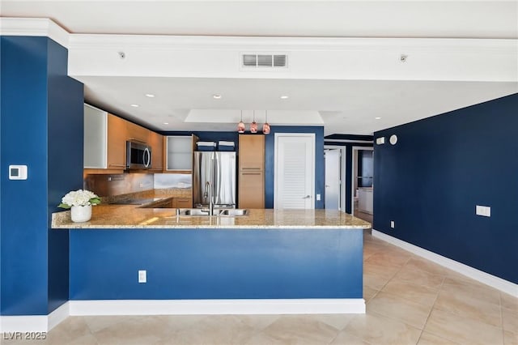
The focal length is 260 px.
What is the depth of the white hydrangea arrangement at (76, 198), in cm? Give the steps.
Opposite edges: (58, 205), (100, 200)
True size ≈ 37.6 cm
Size in the image = √((100 − 58)² + (205 − 200)²) = 42 px
Depth = focal length × true size / size in the image = 260 × 37.6 / 42 = 232.8 cm
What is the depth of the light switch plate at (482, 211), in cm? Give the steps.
Opposite edges: (475, 211), (491, 211)
True size ≈ 20.0 cm
Size in the image = 491 − 475 = 16 px
Depth = focal length × true size / size in the image = 260 × 20.0 / 16 = 325.0 cm
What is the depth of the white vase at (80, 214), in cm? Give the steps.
Opposite edges: (70, 213), (92, 213)
True size ≈ 19.7 cm
Size in the image = 92 − 70 = 22 px
Depth = focal length × true size / size in the image = 260 × 19.7 / 22 = 232.8 cm
